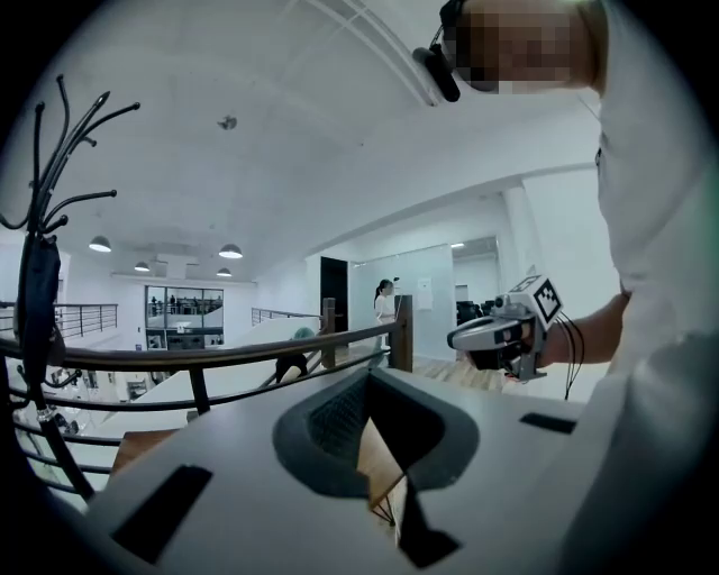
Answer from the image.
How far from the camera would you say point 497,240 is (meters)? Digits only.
2.583
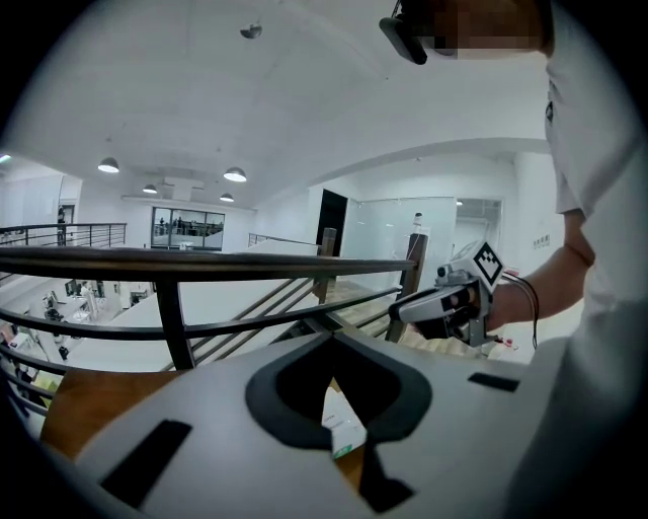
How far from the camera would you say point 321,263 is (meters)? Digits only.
0.569
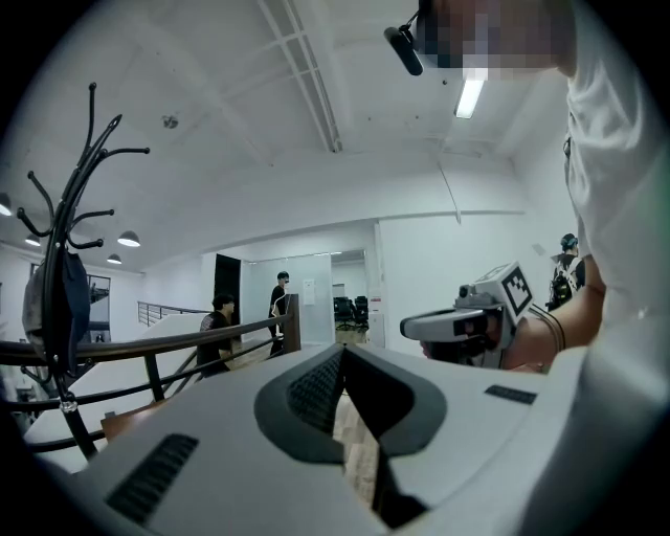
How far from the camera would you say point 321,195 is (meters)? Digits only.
2.136
